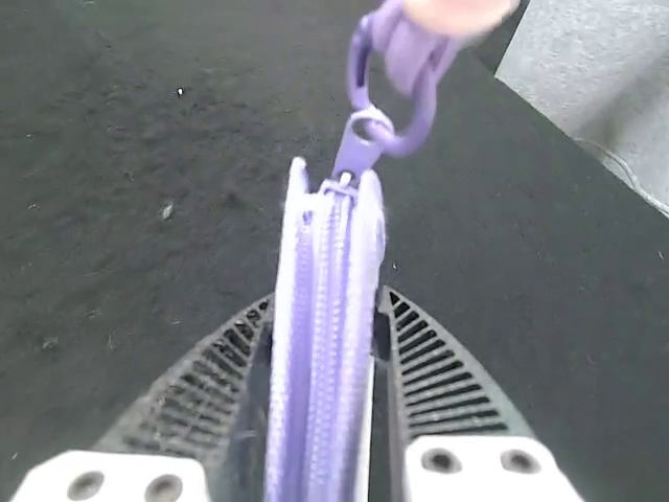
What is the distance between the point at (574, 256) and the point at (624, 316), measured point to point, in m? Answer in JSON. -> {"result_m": 0.051}
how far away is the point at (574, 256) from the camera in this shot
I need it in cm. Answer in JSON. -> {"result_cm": 34.7}
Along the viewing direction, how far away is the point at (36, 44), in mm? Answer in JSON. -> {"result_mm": 360}
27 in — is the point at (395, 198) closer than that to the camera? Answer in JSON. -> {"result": true}
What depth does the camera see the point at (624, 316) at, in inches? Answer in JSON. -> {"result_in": 12.8}
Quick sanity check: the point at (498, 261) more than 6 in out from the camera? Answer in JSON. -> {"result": true}
